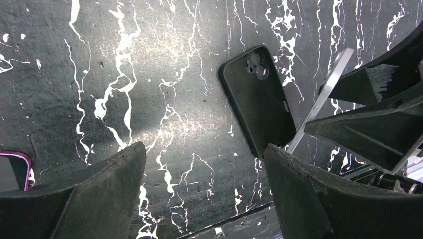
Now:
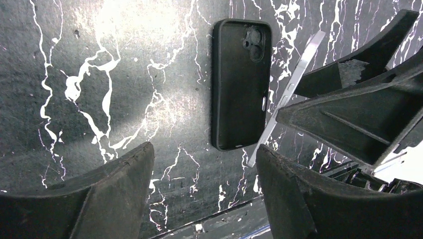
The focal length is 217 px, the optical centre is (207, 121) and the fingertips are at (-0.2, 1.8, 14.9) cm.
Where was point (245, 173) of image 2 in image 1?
[259, 176]
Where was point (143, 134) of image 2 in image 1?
[160, 143]
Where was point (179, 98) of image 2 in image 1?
[189, 110]
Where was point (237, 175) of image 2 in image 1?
[252, 179]
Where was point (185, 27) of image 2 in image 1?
[189, 48]
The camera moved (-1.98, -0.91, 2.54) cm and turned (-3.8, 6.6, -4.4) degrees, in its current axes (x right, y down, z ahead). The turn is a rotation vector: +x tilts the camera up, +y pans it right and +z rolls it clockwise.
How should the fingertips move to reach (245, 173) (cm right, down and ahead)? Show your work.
In image 1: (259, 176)
Lens distortion: small
Without the rotation = (259, 176) rotated by (3.8, -6.6, 4.4) degrees = (229, 163)
Parallax in x = 229 - 245 = -16 px
Pixels from centre = 229 - 207 = 22 px
Depth = (focal length * move right - pixels from centre * move ahead) / parallax = (217 * (-1.98) - 22 * 2.54) / (-16) = (-429.66 - 55.88) / (-16) = -485.54 / (-16) = 30.3 cm
Right of the camera = (x - centre x) * depth / focal length = (245 - 207) * 30.3 / 217 = 5.3 cm
Down from the camera = (y - centre y) * depth / focal length = (173 - 121) * 30.3 / 217 = 7.3 cm
Offset = (right, down, depth) - fingertips = (5.3, 7.3, 30.3) - (-0.2, 1.8, 14.9) = (5.5, 5.5, 15.4) cm
Between the fingers? no
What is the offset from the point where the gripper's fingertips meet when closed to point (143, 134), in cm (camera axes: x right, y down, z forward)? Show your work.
In image 1: (160, 143)
Lens distortion: small
Without the rotation = (160, 143) rotated by (3.8, -6.6, 4.4) degrees = (132, 124)
Parallax in x = 132 - 143 = -11 px
Pixels from centre = 132 - 207 = -75 px
Depth = (focal length * move right - pixels from centre * move ahead) / parallax = (217 * (-1.98) - (-75) * 2.54) / (-11) = (-429.66 - (-190.5)) / (-11) = -239.16 / (-11) = 21.7 cm
Right of the camera = (x - centre x) * depth / focal length = (143 - 207) * 21.7 / 217 = -6.4 cm
Down from the camera = (y - centre y) * depth / focal length = (134 - 121) * 21.7 / 217 = 1.3 cm
Offset = (right, down, depth) - fingertips = (-6.4, 1.3, 21.7) - (-0.2, 1.8, 14.9) = (-6.2, -0.5, 6.8) cm
Between the fingers? no
